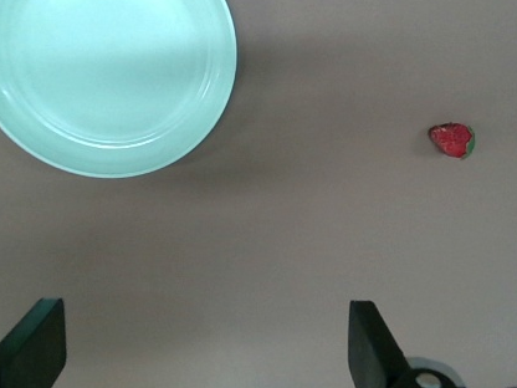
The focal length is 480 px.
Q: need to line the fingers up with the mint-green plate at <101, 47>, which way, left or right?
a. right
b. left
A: b.
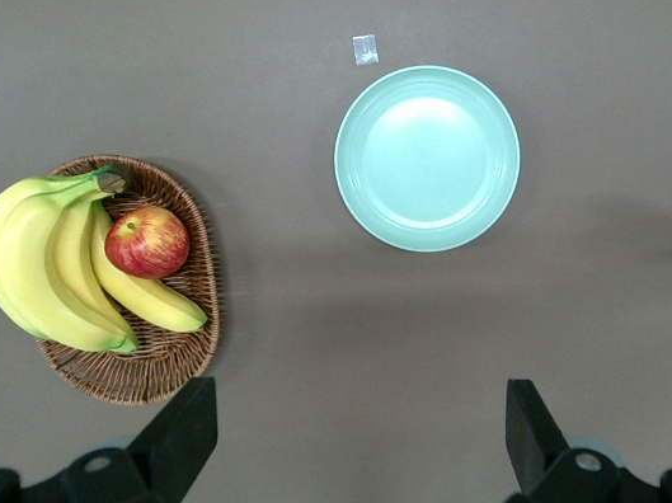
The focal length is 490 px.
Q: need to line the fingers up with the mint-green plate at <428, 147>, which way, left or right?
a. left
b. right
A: b.
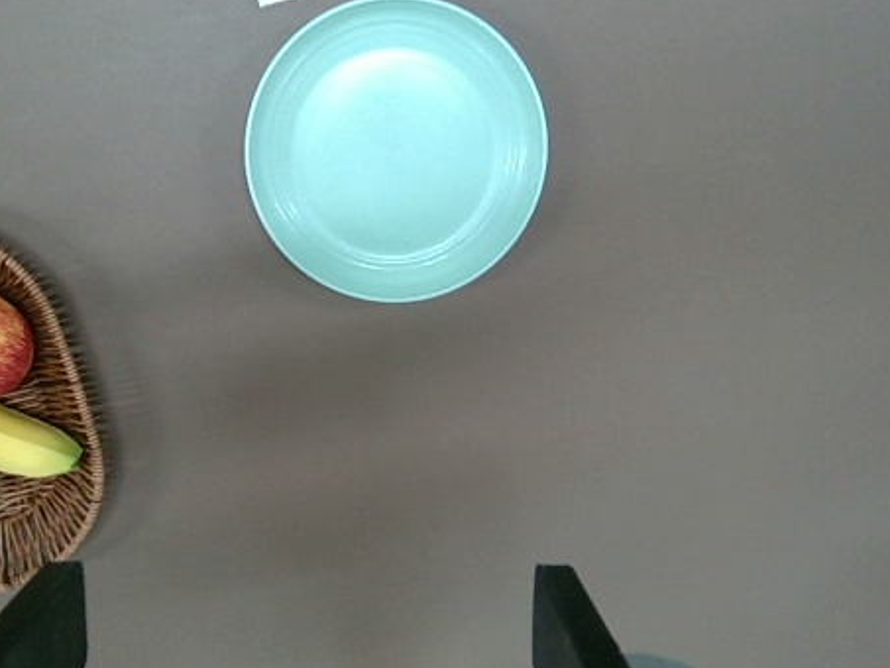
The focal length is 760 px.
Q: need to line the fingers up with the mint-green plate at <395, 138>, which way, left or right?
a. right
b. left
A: a.
